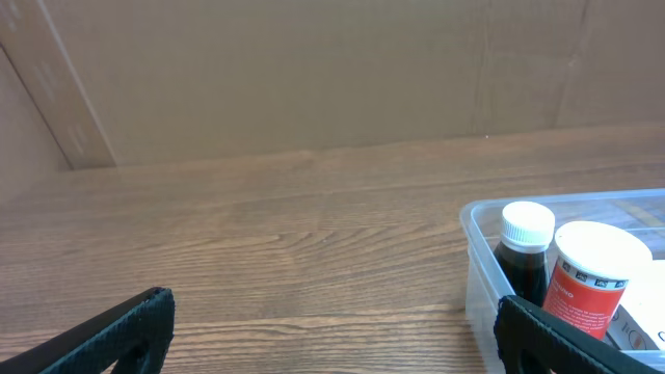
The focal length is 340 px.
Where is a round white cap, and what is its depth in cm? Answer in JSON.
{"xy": [527, 230], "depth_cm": 20.1}
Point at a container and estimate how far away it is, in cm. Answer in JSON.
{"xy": [629, 209], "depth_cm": 25.1}
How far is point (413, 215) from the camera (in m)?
0.42
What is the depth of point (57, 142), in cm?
62.0
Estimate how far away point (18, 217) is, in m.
0.50
